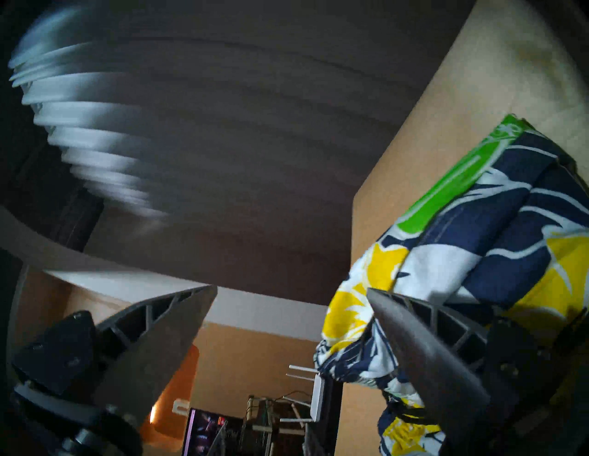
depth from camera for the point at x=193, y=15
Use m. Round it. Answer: 0.62 m
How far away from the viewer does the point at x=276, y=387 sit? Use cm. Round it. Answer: 167 cm
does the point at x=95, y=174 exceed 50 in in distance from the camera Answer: Yes
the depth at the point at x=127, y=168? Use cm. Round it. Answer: 149 cm
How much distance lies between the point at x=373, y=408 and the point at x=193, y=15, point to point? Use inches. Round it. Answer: 44 in
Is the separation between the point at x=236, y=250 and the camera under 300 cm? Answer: Yes
